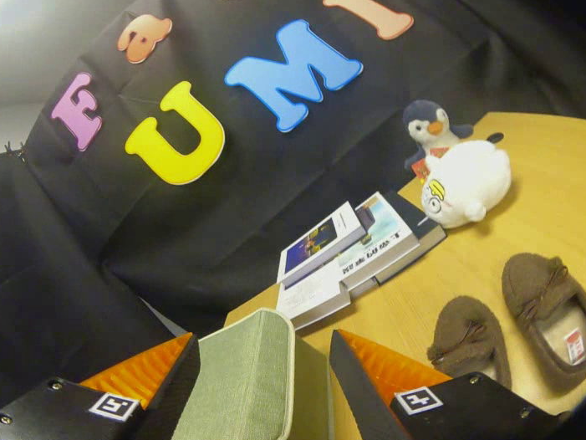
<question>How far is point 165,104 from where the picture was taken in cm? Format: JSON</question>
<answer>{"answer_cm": 76.3}</answer>
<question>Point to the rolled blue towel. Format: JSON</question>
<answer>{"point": null}</answer>
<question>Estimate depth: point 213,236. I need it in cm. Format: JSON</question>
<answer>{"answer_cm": 91.4}</answer>
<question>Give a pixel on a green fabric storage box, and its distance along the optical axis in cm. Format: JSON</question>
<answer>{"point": [256, 386], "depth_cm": 25.0}</answer>
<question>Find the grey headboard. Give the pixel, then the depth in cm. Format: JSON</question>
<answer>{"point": null, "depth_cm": null}</answer>
